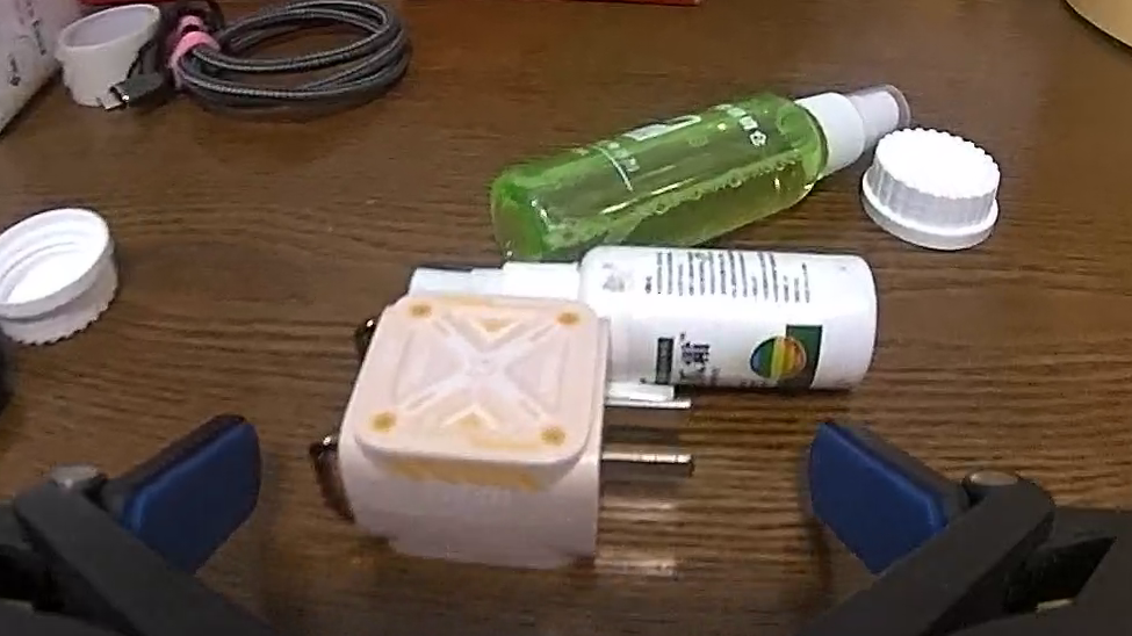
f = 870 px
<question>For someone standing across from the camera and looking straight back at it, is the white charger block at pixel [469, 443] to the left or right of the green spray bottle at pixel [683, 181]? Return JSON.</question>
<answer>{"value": "right"}</answer>
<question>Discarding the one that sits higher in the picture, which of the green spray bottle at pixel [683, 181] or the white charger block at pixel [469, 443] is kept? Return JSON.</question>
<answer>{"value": "the white charger block"}</answer>
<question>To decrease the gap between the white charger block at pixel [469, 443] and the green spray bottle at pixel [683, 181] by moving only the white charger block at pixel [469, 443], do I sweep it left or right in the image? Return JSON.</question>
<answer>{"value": "right"}</answer>
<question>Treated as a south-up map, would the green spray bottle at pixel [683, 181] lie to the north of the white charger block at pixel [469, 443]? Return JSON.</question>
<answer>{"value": "no"}</answer>
